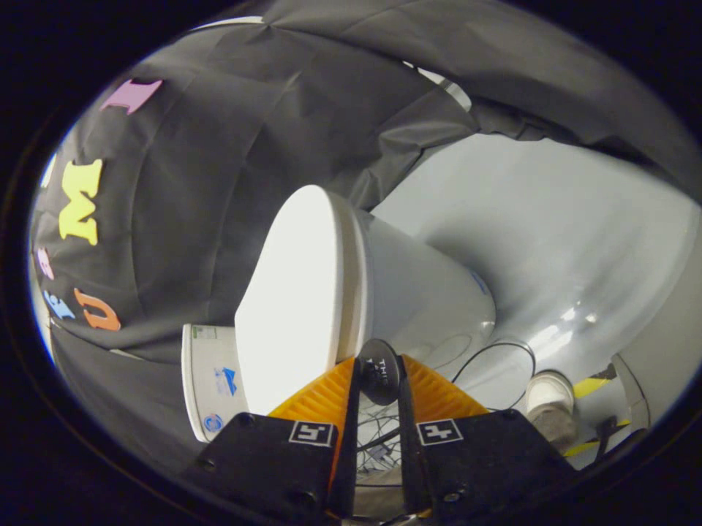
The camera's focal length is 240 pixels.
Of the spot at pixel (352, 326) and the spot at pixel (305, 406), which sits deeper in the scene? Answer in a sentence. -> In terms of distance to the camera, between the spot at pixel (352, 326) and the spot at pixel (305, 406) the larger belongs to the spot at pixel (352, 326).
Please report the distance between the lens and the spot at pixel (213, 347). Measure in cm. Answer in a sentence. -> In this image, the depth of the spot at pixel (213, 347) is roughly 48.7 centimetres.
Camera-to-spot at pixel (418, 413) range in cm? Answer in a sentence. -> In camera coordinates, the spot at pixel (418, 413) has a depth of 7.1 centimetres.
